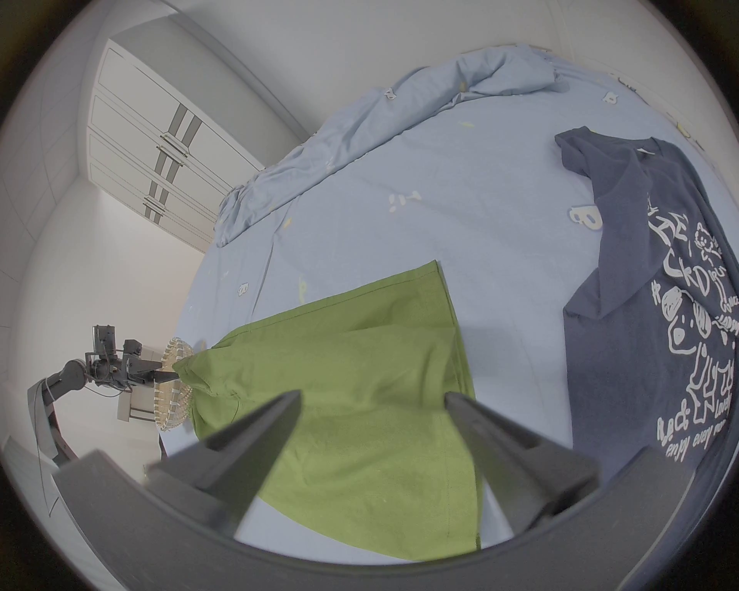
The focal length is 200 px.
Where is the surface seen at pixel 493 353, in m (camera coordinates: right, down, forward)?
(0.098, 0.046, 0.139)

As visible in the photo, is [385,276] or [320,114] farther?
[320,114]

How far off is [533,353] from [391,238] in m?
0.194

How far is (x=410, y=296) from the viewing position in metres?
0.194

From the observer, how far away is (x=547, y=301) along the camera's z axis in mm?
130

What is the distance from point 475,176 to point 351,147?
1.067ft

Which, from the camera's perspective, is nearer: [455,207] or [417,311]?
[417,311]

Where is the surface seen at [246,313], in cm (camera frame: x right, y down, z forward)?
(-24.9, 3.8, 36.6)

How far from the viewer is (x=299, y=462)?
15.8 cm

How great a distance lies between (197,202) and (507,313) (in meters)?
1.927

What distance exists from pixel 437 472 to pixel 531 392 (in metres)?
0.091

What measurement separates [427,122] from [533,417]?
52.7cm

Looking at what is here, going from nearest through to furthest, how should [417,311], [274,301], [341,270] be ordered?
[417,311] → [341,270] → [274,301]

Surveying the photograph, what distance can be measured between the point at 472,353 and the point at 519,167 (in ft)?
0.777

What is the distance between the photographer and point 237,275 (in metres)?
0.492

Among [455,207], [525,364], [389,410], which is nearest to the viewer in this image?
[525,364]

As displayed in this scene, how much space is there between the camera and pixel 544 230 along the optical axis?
0.149 m

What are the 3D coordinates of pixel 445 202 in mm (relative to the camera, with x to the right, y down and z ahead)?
(94, -114, 224)

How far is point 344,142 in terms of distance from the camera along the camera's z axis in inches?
16.05

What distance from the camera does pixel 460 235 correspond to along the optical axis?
0.642 feet

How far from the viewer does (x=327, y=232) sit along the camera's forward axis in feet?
1.074

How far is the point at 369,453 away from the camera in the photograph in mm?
141

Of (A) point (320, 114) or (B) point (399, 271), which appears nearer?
(B) point (399, 271)
